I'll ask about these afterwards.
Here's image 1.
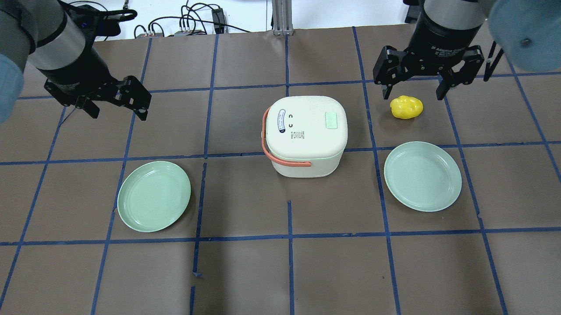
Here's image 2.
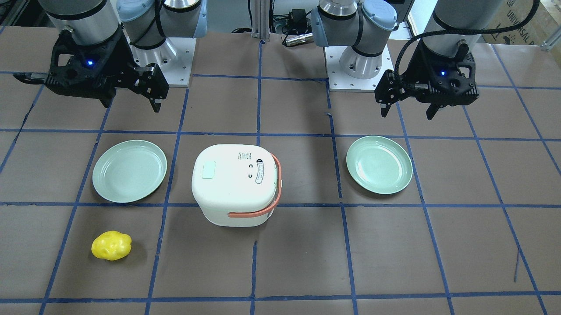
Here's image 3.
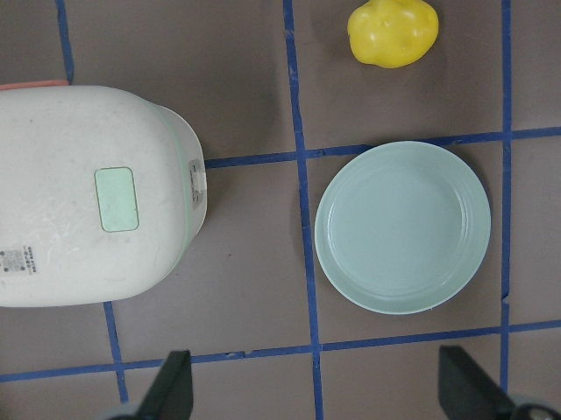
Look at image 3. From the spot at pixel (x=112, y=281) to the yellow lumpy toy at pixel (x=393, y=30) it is 34.4 cm.
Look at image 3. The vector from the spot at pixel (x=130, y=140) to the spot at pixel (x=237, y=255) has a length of 23.4 cm.
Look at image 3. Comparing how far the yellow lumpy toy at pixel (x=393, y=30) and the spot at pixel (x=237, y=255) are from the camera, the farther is the spot at pixel (x=237, y=255).
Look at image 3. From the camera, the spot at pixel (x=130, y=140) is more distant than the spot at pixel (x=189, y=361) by 14.0 cm.
